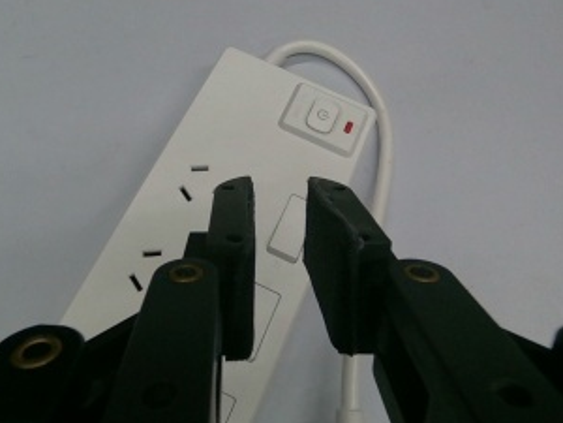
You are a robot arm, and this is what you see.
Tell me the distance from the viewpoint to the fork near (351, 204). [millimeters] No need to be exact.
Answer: not in this picture
How far back from the lens is pixel (340, 153) (millimeters)? No need to be exact.
Answer: 196 mm
Locate a button and estimate the distance from the camera (millimeters).
Answer: (319, 115), 199 mm
Range to pixel (162, 42) (millimeters)? No need to be exact.
Answer: 230 mm
